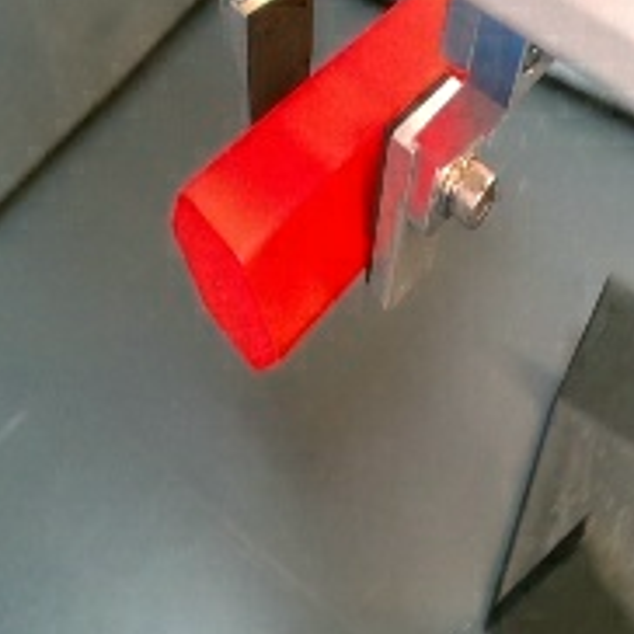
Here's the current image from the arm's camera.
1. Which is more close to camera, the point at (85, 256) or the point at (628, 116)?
the point at (85, 256)
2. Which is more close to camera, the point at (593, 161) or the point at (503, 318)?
the point at (503, 318)
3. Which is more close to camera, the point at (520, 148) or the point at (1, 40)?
the point at (1, 40)
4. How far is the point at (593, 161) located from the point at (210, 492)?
23.4 centimeters
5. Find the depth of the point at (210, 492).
20.4 centimeters
